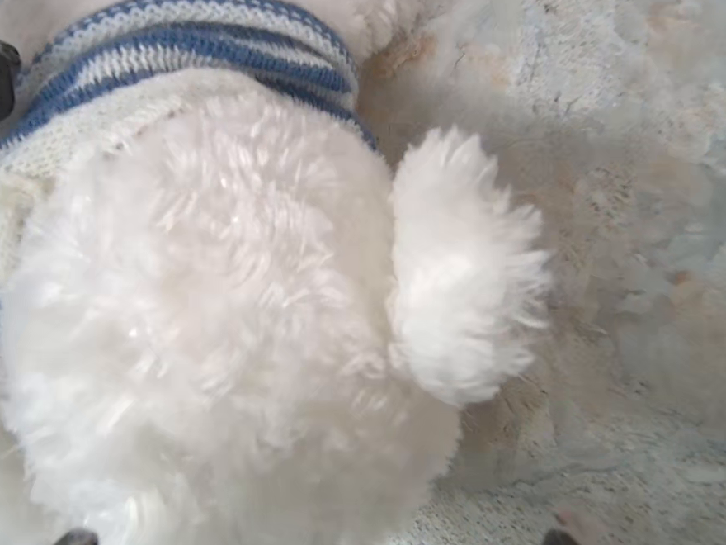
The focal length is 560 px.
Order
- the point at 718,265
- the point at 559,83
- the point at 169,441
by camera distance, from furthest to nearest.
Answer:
the point at 559,83, the point at 718,265, the point at 169,441

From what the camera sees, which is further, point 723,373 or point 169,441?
point 723,373

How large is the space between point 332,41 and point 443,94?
0.054m

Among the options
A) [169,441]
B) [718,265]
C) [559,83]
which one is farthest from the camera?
[559,83]

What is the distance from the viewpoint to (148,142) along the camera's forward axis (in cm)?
11.9

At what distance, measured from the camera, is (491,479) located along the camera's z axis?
16.8 cm

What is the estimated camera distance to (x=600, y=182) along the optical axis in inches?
7.00

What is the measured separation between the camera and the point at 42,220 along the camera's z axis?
0.398 feet

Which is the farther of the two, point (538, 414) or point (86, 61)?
point (538, 414)

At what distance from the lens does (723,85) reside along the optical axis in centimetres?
17.1

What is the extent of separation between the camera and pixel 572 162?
182 millimetres

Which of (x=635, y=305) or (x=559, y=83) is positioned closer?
(x=635, y=305)

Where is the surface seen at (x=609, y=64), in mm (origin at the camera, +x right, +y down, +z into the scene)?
(78, -62, 186)

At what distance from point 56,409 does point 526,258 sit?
0.306 feet

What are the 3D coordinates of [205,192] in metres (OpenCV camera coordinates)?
(-0.033, -0.015, 0.112)

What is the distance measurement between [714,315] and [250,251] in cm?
12.5

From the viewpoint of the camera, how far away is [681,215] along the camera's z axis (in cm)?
16.7

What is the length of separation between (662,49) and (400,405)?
141 millimetres

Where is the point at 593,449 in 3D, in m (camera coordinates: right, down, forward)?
(0.061, 0.045, 0.160)

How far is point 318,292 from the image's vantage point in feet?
0.357

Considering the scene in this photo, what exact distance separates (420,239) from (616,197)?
9.1 cm

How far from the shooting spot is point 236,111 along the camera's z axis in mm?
124

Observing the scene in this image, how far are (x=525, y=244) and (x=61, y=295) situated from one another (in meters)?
0.092
